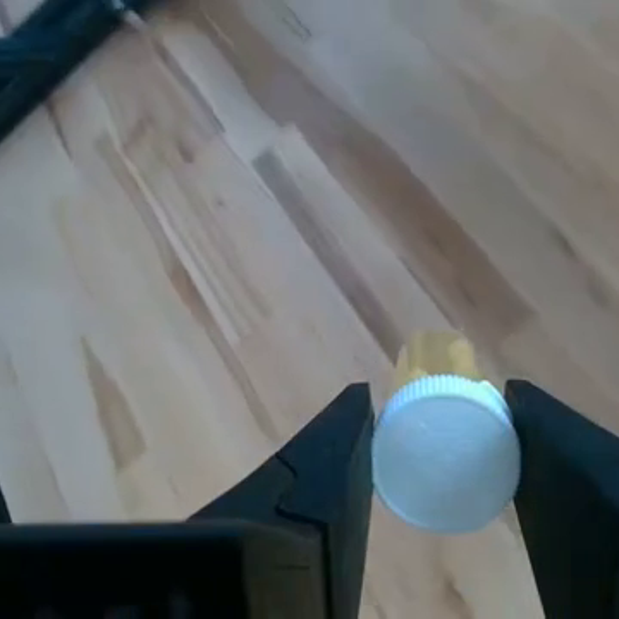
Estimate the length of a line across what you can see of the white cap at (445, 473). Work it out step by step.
Actual size ≈ 2.6 cm
Edge pixels: (445, 375), (445, 532)
Size in pixels = 532 - 375 = 157 px
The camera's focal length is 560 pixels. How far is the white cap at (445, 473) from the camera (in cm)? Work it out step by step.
Depth = focal length × actual size / size in pixels = 560 × 2.6 / 157 = 9.3 cm
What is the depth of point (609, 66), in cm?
35.0
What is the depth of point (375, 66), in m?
0.406
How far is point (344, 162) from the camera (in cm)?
39.7
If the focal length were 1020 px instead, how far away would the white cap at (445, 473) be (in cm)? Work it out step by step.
Depth = focal length × actual size / size in pixels = 1020 × 2.6 / 157 = 16.9 cm
